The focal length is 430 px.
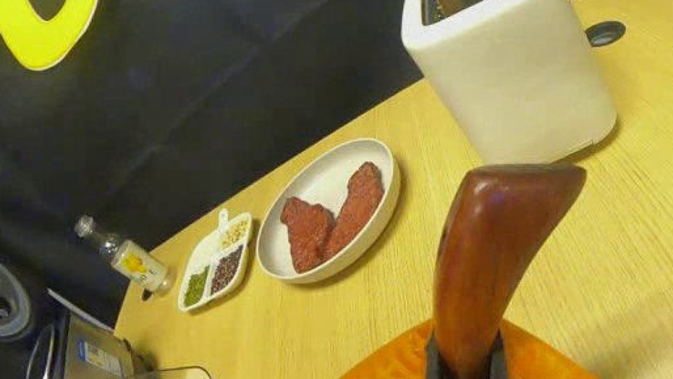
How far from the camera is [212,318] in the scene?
0.519m

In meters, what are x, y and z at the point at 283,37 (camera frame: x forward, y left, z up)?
(0.686, 0.105, 0.289)

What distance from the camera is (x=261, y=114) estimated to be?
2.522 ft

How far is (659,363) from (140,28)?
2.826 ft

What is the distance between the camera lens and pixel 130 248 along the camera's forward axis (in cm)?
65.1

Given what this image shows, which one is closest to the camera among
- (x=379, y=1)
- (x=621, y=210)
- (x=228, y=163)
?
(x=621, y=210)

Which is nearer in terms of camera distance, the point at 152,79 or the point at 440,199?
the point at 440,199

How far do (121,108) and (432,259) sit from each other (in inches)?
27.89

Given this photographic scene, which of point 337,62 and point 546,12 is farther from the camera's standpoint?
point 337,62

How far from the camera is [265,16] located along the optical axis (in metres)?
0.664

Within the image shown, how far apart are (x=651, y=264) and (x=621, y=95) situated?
7.17 inches

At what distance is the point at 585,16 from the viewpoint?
390 mm

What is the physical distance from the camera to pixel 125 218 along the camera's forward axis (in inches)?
34.99

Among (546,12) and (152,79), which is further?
(152,79)

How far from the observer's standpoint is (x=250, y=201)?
0.677 meters

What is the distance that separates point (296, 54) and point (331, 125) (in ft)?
0.540

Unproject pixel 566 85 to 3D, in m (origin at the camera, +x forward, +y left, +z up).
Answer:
(0.235, -0.146, 0.076)

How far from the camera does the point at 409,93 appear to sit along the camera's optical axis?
55.6 centimetres

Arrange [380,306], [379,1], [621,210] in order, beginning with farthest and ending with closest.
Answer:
[379,1] → [380,306] → [621,210]

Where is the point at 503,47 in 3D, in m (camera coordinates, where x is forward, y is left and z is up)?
(0.224, -0.097, 0.097)

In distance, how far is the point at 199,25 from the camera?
67.1 centimetres

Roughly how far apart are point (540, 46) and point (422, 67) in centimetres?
7.8

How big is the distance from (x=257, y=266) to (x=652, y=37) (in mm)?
535
